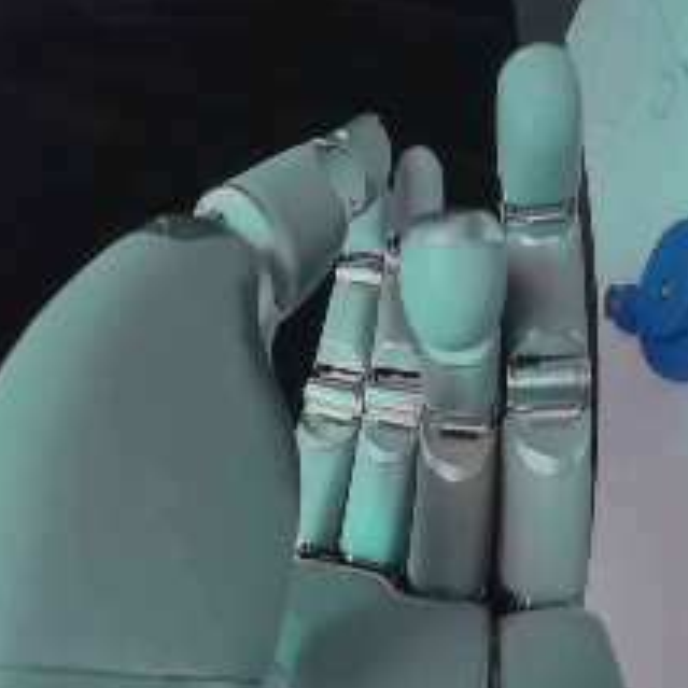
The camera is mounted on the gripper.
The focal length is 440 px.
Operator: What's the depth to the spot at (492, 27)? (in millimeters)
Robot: The camera is 733 mm from the spot at (492, 27).
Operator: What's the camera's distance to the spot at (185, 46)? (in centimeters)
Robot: Maybe 67.7 cm.
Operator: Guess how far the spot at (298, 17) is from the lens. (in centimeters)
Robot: Maybe 70.7 cm.
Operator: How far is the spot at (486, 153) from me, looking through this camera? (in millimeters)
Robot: Estimated at 658 mm.
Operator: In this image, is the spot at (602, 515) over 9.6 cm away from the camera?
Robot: Yes
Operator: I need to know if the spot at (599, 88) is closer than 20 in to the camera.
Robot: Yes
